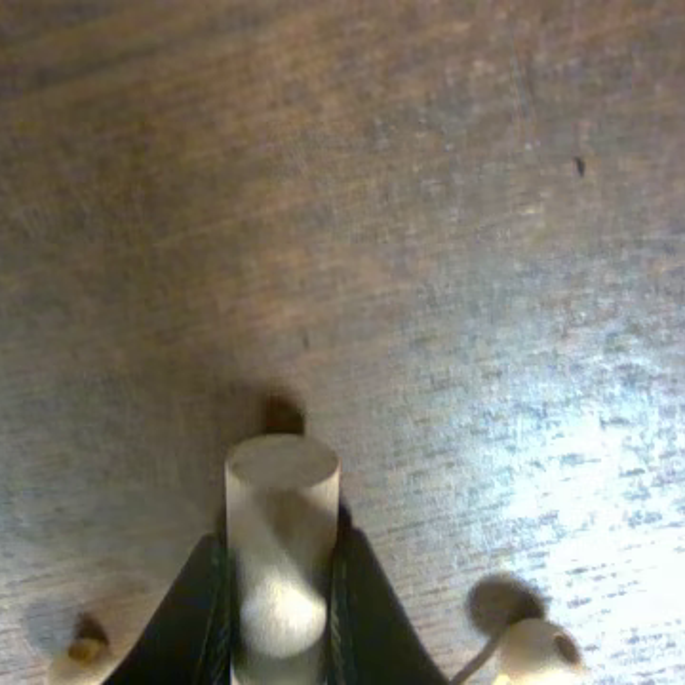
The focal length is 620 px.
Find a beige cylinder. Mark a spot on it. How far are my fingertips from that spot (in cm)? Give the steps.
Where the fingertips would meet: pixel (259, 567), depth ~ 9.5 cm
Beige cylinder: pixel (280, 469), depth ~ 8.0 cm
Forward = object depth - fingertip depth = 8.0 - 9.5 = -1.5 cm
Right of the fingertips ~ 0.3 cm
Down from the fingertips ~ -1.8 cm
Distance = sqrt(forward**2 + right**2 + down**2) = sqrt((-1.5)**2 + 0.3**2 + (-1.8)**2) = 2.4 cm
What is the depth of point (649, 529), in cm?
9.6
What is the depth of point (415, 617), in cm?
10.1
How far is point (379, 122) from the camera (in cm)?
7.7
